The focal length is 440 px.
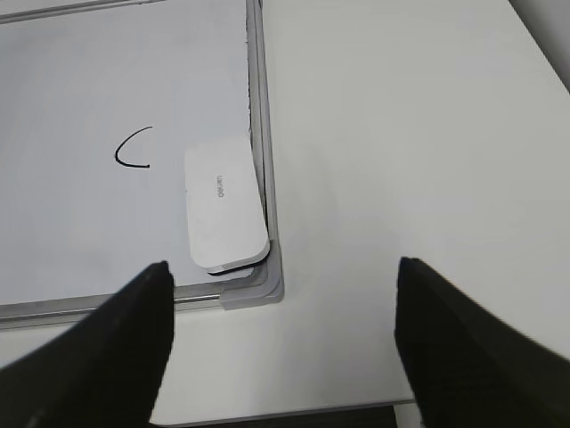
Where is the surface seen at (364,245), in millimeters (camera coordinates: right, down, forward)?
(67, 42, 378)

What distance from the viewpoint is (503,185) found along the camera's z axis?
39.7 centimetres

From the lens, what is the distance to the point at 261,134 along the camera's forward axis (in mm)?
451

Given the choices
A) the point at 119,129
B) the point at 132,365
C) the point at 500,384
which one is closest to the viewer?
the point at 500,384

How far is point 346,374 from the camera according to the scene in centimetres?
32.1

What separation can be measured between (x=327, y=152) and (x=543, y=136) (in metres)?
0.21

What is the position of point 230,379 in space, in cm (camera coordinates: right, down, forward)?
(-4.2, 13.6, 32.9)

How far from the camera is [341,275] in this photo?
14.37 inches

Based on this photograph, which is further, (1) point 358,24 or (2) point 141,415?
(1) point 358,24

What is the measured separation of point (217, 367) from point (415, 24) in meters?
0.45

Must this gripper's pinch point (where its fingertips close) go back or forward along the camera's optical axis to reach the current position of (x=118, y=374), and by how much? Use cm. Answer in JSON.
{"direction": "back", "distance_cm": 3.8}

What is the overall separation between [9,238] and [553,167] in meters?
0.51

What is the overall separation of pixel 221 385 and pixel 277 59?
374 mm

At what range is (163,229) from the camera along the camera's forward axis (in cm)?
40.0

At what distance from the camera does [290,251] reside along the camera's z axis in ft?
1.26

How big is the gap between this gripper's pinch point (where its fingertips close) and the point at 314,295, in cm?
24.4

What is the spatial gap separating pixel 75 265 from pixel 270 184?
0.19m

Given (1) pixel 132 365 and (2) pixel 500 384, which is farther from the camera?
(1) pixel 132 365

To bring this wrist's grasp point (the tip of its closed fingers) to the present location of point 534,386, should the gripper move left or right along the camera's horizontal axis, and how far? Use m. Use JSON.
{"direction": "right", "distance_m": 0.038}

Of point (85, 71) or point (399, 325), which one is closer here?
point (399, 325)

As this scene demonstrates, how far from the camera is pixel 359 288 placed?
0.36 m

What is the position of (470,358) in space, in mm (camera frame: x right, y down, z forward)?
(33, 29, 79)

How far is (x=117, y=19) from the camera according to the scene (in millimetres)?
607

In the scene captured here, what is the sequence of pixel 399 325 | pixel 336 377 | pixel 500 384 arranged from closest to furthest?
pixel 500 384, pixel 399 325, pixel 336 377

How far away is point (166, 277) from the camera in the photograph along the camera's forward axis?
4.39 inches

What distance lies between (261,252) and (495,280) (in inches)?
7.32

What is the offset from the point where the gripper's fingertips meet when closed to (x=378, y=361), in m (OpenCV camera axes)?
(0.069, 0.095, 0.202)
